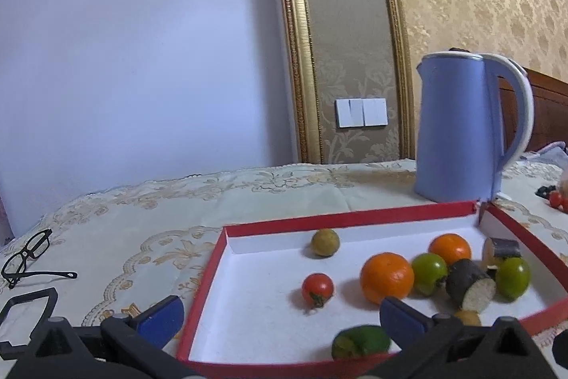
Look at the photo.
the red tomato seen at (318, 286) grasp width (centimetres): 2.4
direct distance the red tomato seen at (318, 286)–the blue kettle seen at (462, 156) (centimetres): 30.2
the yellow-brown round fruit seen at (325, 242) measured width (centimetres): 3.0
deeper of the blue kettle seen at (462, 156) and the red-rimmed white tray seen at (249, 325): blue kettle
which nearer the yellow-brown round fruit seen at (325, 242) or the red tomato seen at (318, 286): red tomato
